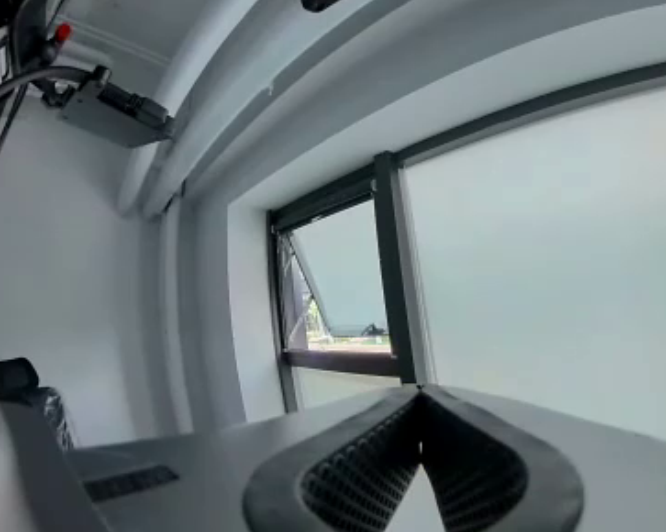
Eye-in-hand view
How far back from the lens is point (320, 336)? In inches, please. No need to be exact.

I'd say 68 inches.

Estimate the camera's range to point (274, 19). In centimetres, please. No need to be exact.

Around 67 centimetres.

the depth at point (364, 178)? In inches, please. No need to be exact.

Estimated at 46 inches.

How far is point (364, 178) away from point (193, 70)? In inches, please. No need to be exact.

I get 30 inches.

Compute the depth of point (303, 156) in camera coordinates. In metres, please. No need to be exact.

Around 1.07 metres.

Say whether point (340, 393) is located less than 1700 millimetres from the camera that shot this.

Yes.

